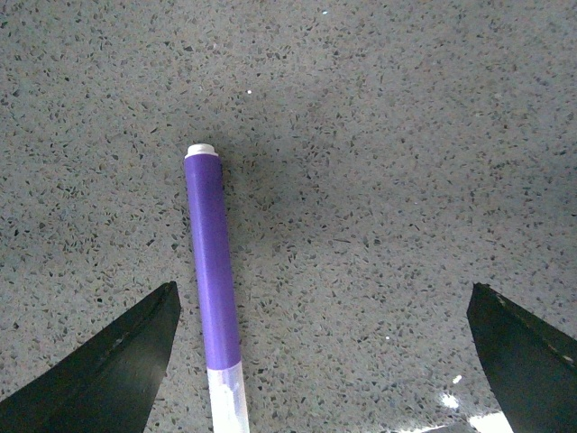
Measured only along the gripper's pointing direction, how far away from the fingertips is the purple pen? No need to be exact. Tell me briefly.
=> 0.04 m.
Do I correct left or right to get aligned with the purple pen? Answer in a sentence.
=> I'm going with left.
